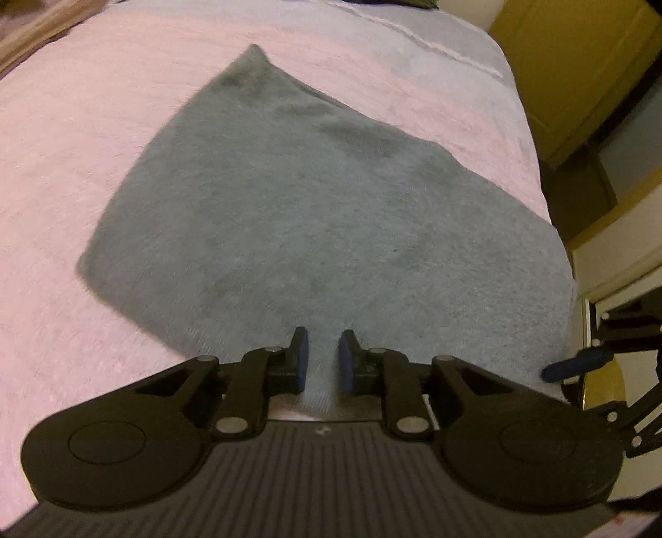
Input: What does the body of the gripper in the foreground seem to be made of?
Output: Black plastic
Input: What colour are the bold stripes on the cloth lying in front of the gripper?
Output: The cloth is plain grey, without stripes.
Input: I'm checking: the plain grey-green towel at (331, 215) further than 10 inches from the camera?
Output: no
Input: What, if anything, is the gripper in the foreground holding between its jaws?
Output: The gripper does not appear to be holding anything, as its jaws are open.
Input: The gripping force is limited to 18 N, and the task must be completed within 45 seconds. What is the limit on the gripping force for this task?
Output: The gripping force is limited to 18 N.
